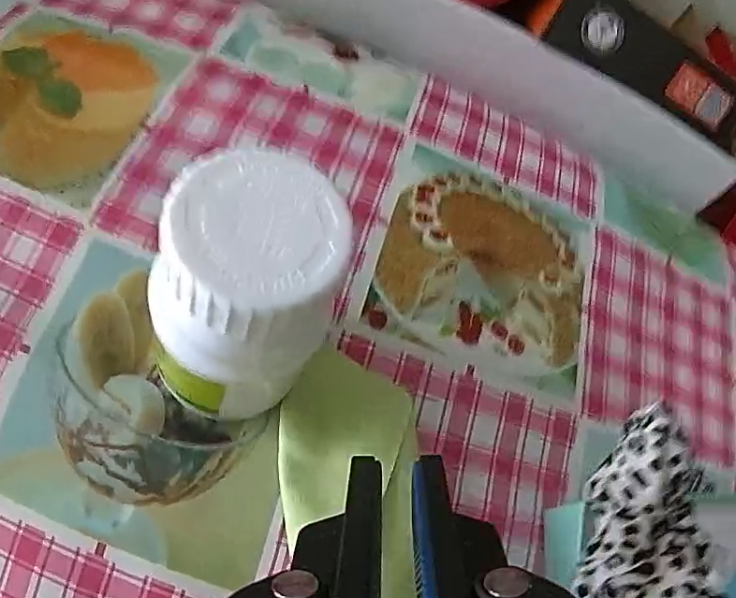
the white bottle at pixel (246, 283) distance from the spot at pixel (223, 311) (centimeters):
1
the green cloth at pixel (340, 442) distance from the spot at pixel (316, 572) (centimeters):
14
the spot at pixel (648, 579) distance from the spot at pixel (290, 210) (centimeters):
14
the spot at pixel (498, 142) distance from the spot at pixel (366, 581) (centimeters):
29
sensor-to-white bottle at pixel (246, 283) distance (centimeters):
13
